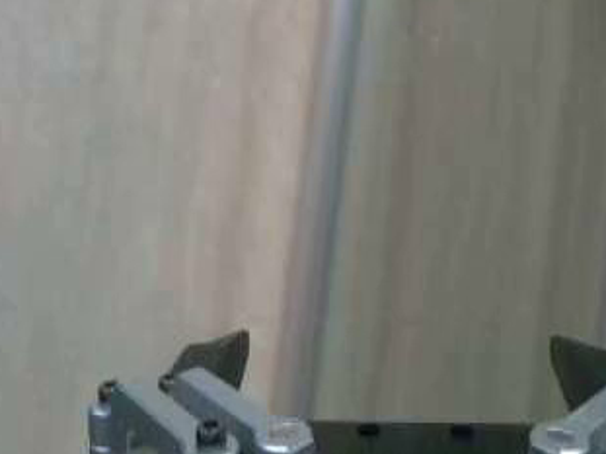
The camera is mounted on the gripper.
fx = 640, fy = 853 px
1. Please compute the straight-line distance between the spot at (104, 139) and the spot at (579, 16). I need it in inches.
33.0 in.
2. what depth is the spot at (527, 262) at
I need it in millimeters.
1014 mm.
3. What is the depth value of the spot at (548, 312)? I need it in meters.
1.068 m.
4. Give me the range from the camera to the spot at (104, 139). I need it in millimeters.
630 mm.
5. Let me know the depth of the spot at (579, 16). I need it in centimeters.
107.0 cm.
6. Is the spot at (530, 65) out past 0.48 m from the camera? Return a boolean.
True
